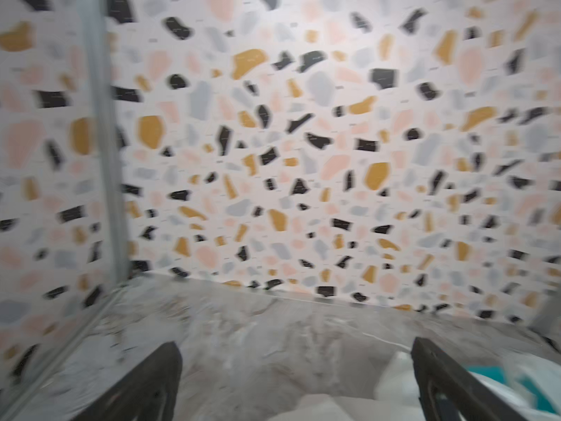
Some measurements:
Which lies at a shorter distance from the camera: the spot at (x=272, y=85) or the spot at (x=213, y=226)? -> The spot at (x=272, y=85).
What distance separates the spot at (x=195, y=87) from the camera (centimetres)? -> Around 49.1 cm.
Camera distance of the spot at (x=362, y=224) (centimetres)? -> Around 58.5 cm.
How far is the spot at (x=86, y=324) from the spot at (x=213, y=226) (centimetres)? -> Around 29.8 cm.
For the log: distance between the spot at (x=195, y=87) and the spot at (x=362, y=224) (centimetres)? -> Around 46.6 cm.
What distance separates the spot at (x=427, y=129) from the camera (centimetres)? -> Around 50.5 cm.
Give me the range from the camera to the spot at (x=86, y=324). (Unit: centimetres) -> Around 48.6 cm.
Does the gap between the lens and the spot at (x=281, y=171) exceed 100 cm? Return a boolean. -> False
